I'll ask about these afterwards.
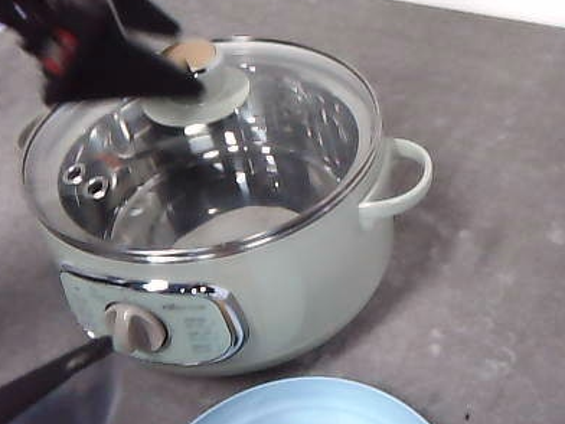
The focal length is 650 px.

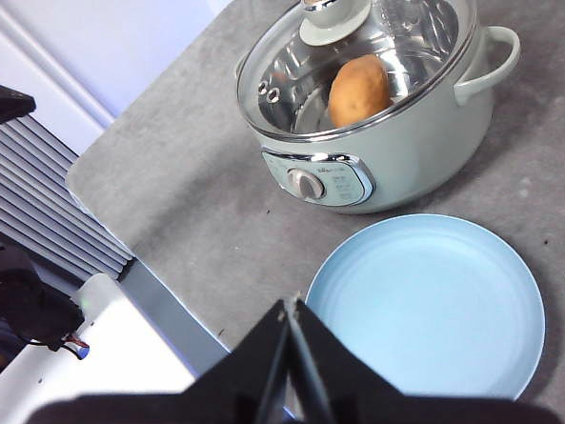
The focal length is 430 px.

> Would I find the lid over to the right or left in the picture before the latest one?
left
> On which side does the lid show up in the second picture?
right
